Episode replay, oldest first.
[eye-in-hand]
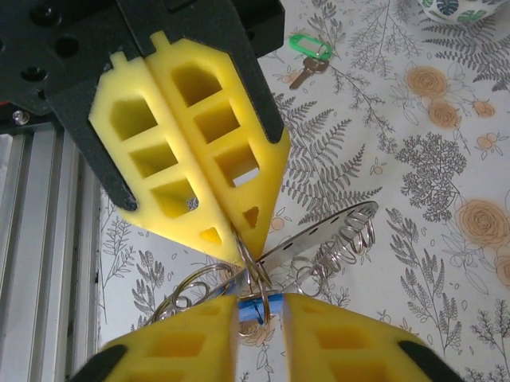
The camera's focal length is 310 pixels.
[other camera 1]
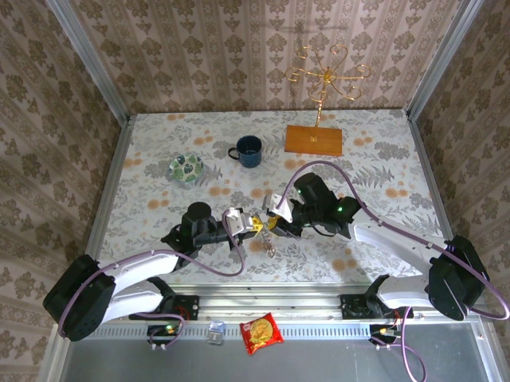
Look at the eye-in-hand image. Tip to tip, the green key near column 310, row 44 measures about five centimetres.
